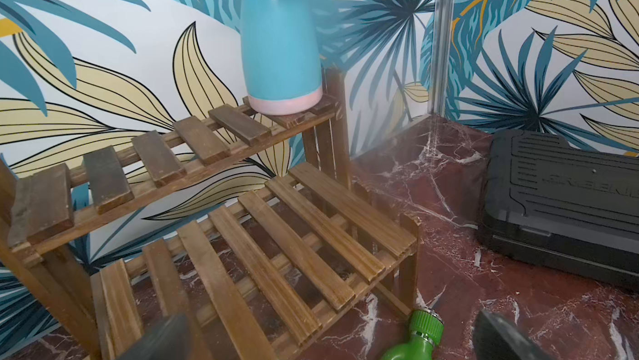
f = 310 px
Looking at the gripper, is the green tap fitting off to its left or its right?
Right
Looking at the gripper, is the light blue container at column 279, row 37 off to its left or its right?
Left
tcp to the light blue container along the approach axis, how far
9.3 inches
